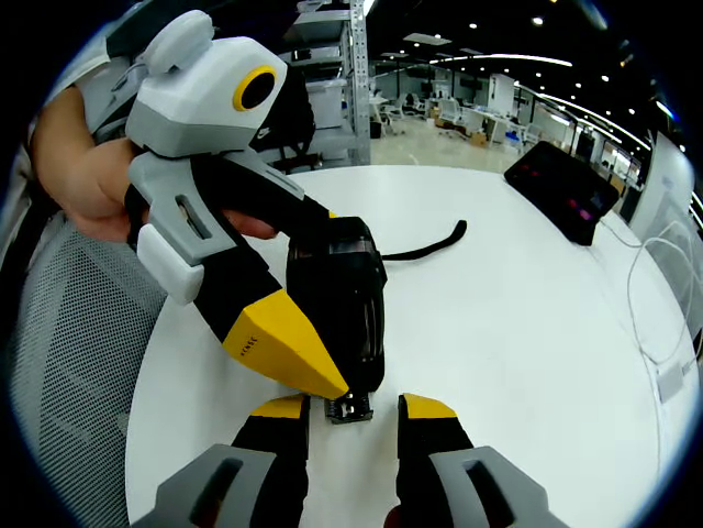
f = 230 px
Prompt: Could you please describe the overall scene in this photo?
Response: A hand-held gripper with grey, black and yellow parts is holding a black object over a white table, while another pair of yellow-tipped jaws shows at the bottom edge. A dark, tablet-like device sits on the far side of the table. Behind it is a large office with desks, chairs, shelving and ceiling lights.

Prompt: Tell me the distance from the camera to the point at (x=303, y=366).
Response: I'd estimate 3.0 in.

Prompt: What depth would a depth sensor at the camera report for the point at (x=337, y=96)?
Response: I'd estimate 31.2 in.

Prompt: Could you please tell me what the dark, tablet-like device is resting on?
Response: On the white table.

Prompt: Is the point seen at (x=348, y=408) more remote from the camera than the point seen at (x=342, y=290)? Reply YES or NO.
Response: YES

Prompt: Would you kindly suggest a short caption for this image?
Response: Yellow-tipped grippers handle a black object at a white table in an office.

Prompt: Which is farther from the spot the photo was taken from, the point at (x=154, y=284) or the point at (x=321, y=460)?
Response: It would be the point at (x=154, y=284).

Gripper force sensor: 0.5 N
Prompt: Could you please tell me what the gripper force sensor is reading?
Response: The gripper force sensor is reading 0.5 N.

